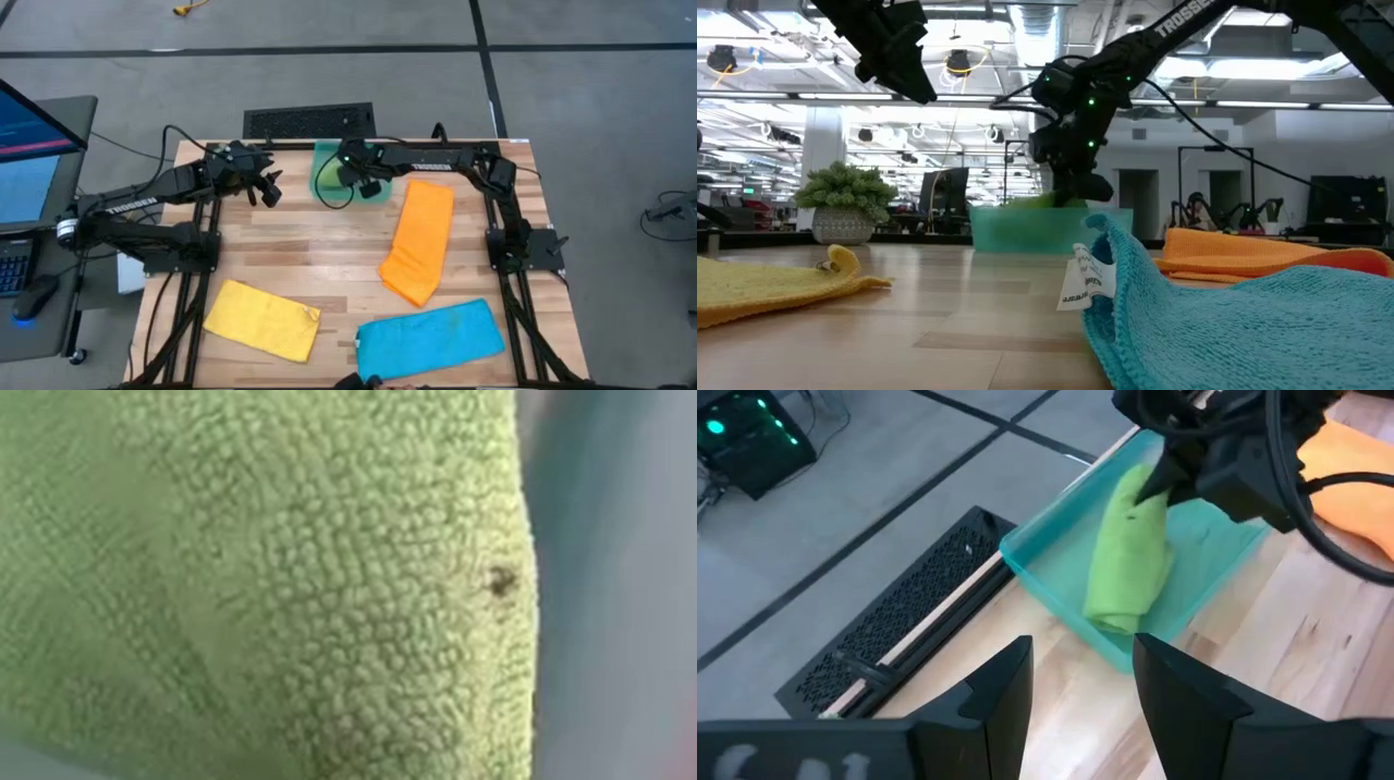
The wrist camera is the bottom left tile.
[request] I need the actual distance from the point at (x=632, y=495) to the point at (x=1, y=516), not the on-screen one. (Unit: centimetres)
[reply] Around 21.1 centimetres.
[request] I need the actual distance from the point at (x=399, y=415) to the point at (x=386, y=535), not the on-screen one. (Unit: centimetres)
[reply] Around 1.5 centimetres.
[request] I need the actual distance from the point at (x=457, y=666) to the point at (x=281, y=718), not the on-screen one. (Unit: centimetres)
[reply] Around 2.0 centimetres.
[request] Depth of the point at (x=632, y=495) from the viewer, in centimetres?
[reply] The depth is 28.3 centimetres.
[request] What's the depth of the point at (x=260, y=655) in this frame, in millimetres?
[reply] Somewhere near 97 millimetres.
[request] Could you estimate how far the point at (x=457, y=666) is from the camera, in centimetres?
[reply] Approximately 9.5 centimetres.
